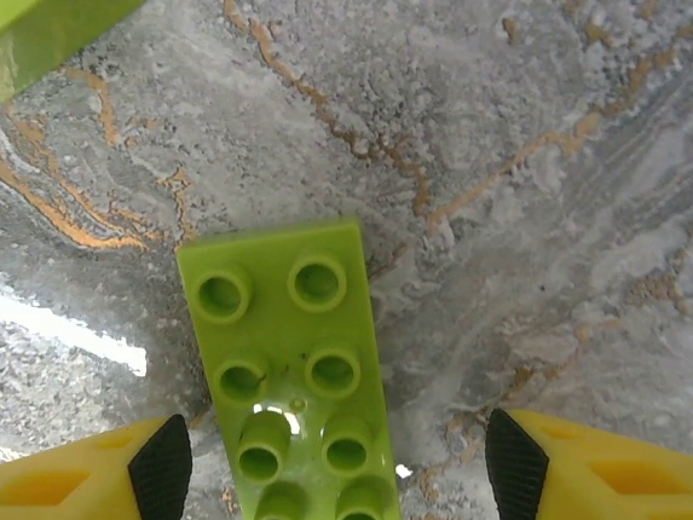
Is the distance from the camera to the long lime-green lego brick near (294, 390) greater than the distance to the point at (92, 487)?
Yes.
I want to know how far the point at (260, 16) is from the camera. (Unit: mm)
Roughly 77mm from the viewpoint.
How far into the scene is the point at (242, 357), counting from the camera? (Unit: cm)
Around 8.1cm.
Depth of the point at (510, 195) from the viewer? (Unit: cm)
Close to 8.5cm.
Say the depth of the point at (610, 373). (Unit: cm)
Roughly 9.4cm.
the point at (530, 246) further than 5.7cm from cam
Yes.
